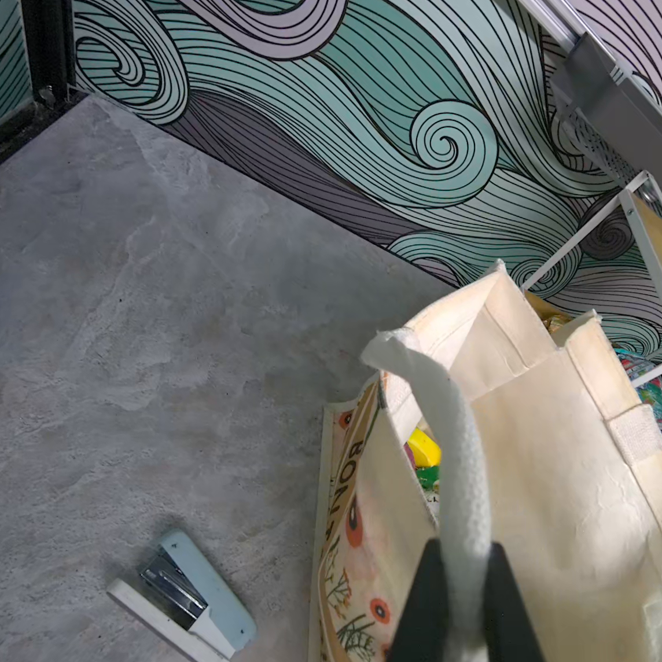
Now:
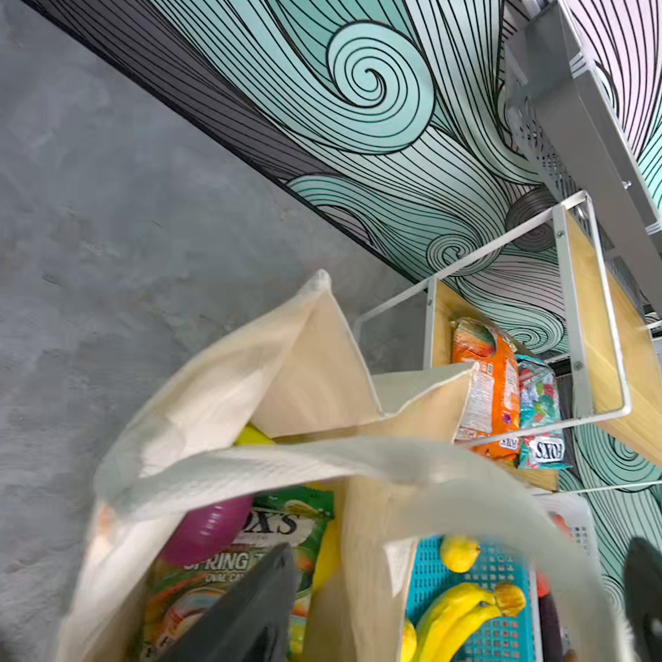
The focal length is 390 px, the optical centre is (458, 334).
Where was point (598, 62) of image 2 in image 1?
[634, 71]
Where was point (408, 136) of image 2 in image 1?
[479, 182]
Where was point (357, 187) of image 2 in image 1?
[443, 236]
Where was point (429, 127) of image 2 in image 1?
[496, 169]
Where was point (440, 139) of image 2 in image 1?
[507, 176]
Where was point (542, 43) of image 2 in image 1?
[581, 67]
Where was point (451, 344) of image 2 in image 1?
hidden
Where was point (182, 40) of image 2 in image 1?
[310, 156]
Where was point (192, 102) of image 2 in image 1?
[317, 199]
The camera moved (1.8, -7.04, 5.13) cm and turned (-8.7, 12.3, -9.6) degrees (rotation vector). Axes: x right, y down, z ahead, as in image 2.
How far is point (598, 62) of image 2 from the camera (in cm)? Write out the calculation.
Same point in image 1: (634, 71)
Lens distortion: small, but non-square pixels can throw off triangulation
Estimated depth: about 43.1 cm
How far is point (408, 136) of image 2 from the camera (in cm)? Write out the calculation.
Same point in image 1: (479, 182)
Lens distortion: small, but non-square pixels can throw off triangulation
Estimated depth: about 51.6 cm
